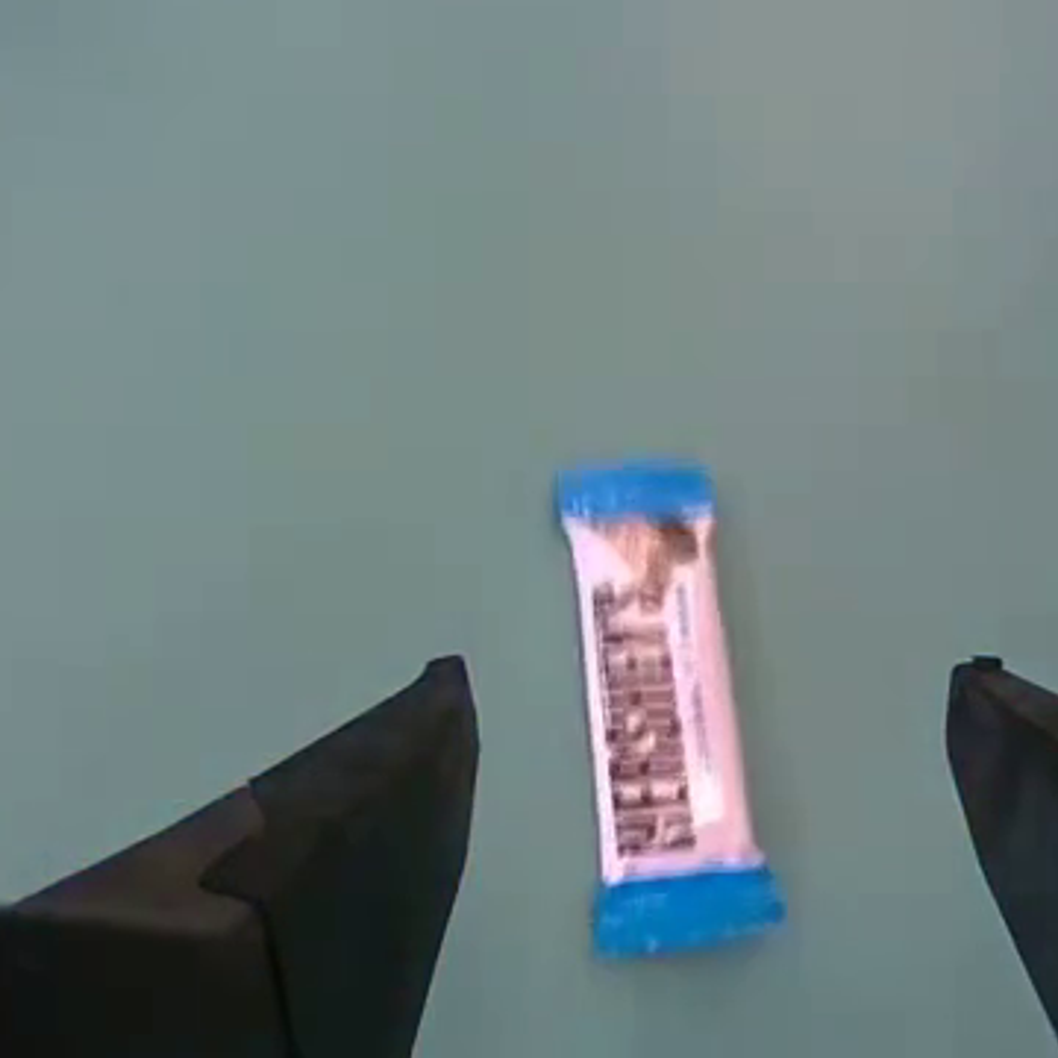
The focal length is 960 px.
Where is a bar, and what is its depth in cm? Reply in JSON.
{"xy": [659, 706], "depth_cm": 18.2}
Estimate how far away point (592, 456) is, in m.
0.205
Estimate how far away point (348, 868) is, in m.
0.070
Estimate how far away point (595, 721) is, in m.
0.179
